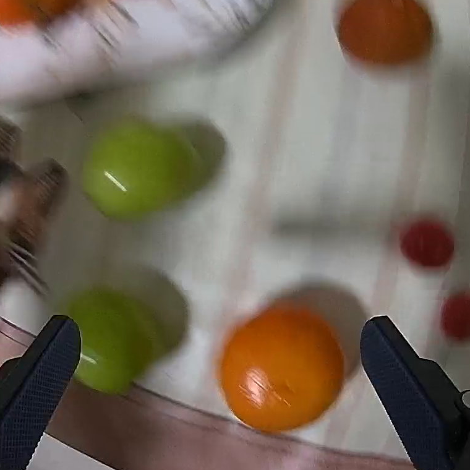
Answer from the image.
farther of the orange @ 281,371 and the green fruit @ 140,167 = The green fruit.
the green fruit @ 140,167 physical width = 61 mm.
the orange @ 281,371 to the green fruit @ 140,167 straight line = 121 mm.
